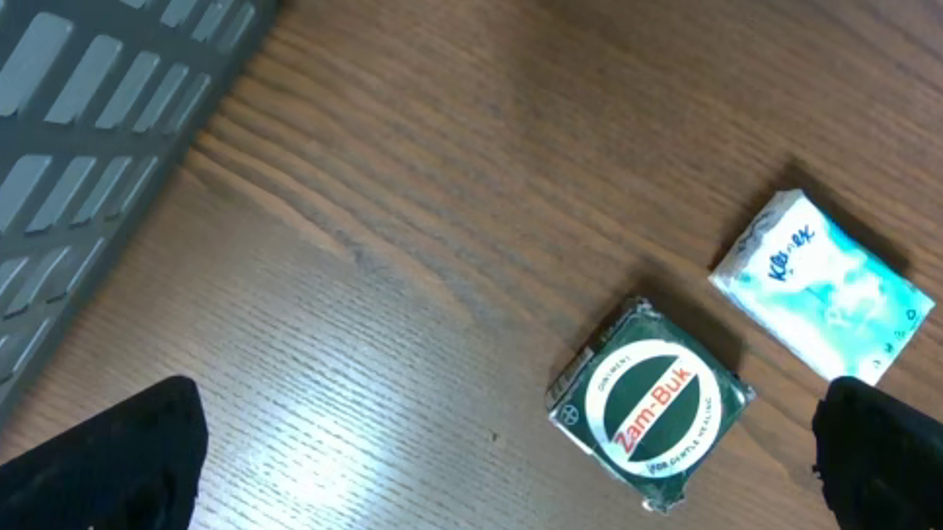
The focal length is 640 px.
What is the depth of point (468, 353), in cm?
28.5
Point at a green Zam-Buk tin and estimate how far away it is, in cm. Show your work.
Position in the image: (645, 398)
Opposite edges: (585, 348), (705, 454)
Size in pixels = sqrt((705 - 585)^2 + (454 - 348)^2) = 160 px
Real size ≈ 6.4 cm
Depth = focal length * real size / size in pixels = 640 * 6.4 / 160 = 25.6 cm
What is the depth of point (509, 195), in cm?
28.7
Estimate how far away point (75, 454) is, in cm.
7.2
